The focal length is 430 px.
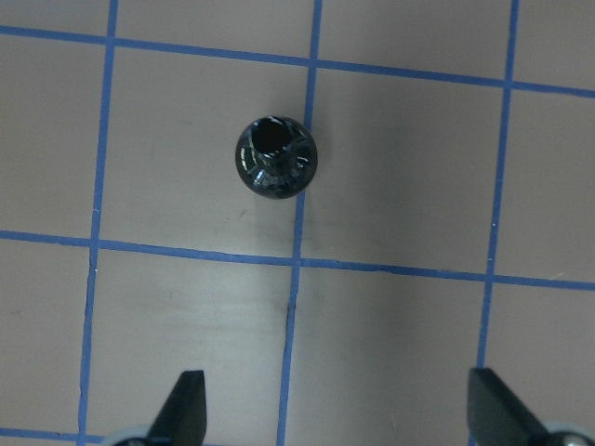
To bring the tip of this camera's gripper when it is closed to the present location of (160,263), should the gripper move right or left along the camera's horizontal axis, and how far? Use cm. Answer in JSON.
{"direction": "left", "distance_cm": 18.2}

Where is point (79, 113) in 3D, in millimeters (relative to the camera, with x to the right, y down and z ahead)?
(-263, -129, 508)

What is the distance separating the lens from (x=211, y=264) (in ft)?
1.71

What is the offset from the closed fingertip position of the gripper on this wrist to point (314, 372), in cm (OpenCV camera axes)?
(0.4, 12.7, 37.1)

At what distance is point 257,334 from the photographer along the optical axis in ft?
1.73

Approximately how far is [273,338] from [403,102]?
0.33 metres

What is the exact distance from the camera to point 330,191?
52.4 centimetres

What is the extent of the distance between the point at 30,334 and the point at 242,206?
0.30 meters

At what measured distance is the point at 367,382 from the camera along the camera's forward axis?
53.5 cm

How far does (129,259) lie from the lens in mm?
517

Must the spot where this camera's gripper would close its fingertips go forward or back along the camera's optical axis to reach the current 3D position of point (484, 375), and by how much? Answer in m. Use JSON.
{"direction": "back", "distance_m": 0.024}

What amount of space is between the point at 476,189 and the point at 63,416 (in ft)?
1.89

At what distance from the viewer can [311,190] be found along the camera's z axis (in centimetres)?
52.3

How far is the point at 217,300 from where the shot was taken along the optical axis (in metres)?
0.52

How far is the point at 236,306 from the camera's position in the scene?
1.720 feet

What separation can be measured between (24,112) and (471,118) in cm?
53.6

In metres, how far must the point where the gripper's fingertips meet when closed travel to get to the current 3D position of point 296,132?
0.25

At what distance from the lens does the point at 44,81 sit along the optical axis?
19.87 inches

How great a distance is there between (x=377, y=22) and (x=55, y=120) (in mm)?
401

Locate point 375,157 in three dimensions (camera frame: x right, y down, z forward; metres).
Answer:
(0.090, -0.079, 0.524)

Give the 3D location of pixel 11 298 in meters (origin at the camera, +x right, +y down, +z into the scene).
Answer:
(-0.347, 0.091, 0.513)

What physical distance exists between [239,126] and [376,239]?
0.21m
